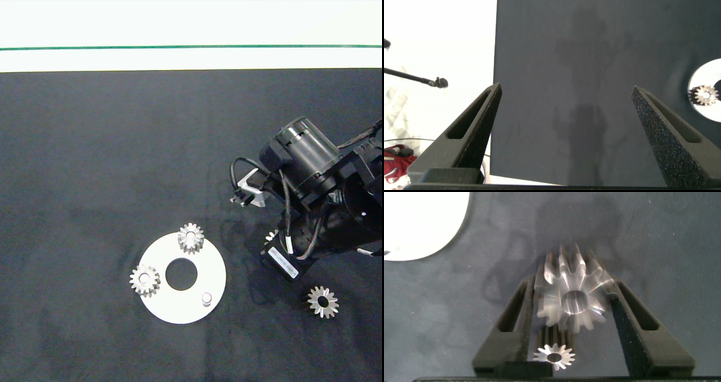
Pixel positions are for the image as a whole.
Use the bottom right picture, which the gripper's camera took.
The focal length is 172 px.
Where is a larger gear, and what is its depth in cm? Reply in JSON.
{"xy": [571, 295], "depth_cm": 11.1}
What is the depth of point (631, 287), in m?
0.156
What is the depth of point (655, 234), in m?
0.132
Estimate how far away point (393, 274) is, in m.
0.145
